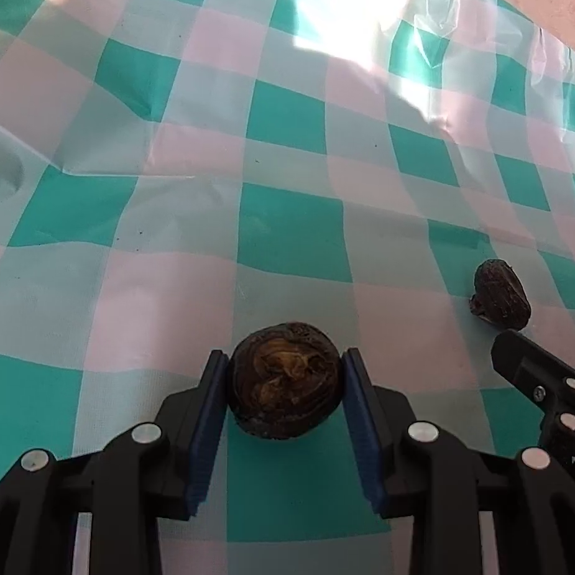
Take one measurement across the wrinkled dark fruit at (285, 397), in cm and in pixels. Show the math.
True size ≈ 3.6 cm
Edges: (285, 323), (285, 440)
Size in pixels = 440 − 323 = 117 px
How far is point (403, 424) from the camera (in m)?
0.084
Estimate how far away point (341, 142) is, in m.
0.264
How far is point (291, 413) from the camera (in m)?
0.104
